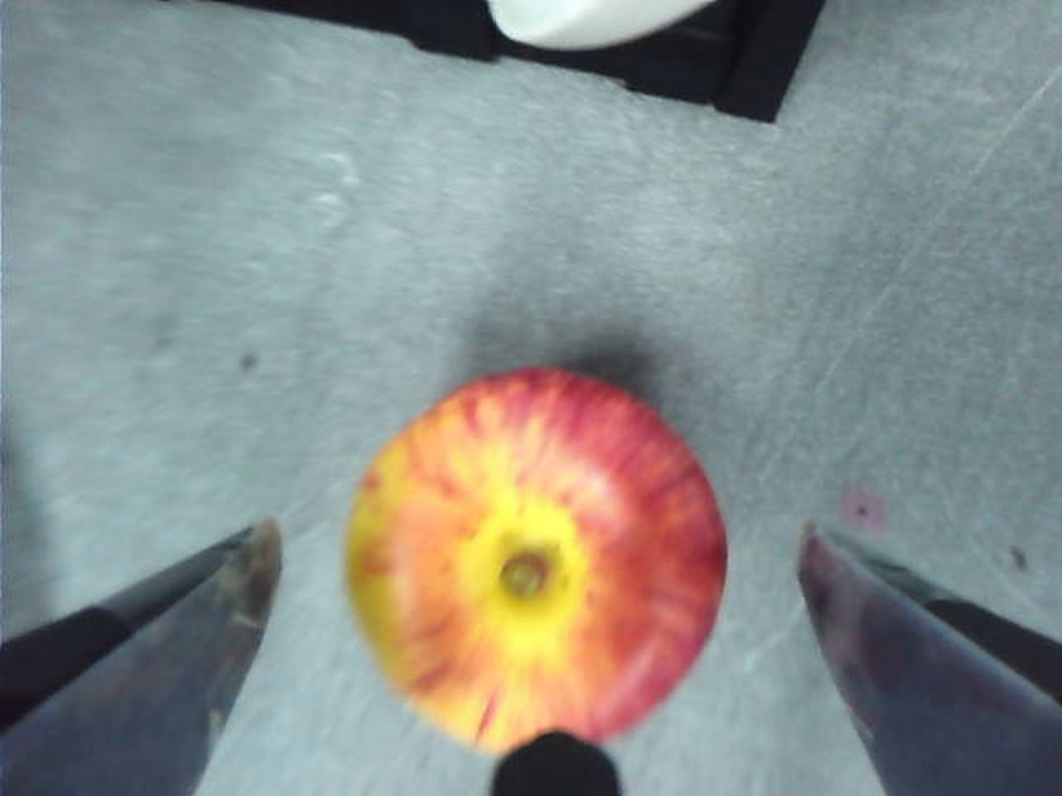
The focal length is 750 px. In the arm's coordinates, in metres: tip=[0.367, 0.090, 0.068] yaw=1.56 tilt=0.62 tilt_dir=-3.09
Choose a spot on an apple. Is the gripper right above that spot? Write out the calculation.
Apple: at (538, 558)
Spot straight below the gripper: (543, 539)
Gap right in the image: about -0.001 m
Gap up in the image: about -0.003 m
Image right, in the arm's axes = (cos(yaw), sin(yaw)) = (cos(1.56), sin(1.56)) = (0.011, 1.000)
Image up, in the arm's axes = (-sin(yaw), cos(yaw)) = (-1.000, 0.011)
Move = gap right * image right + gap up * image up = -0.001 * (0.011, 1.000) + (-0.003) * (-1.000, 0.011) = (0.003, -0.001) m
Goal = tip + move = (0.367, 0.090) + (0.003, -0.001) = (0.370, 0.089) m
Distance to move = sqrt(0.003^2 + (-0.001)^2) = 0.003 m
Lined up (within 0.02 m)? 0.003 < 0.02, so yes
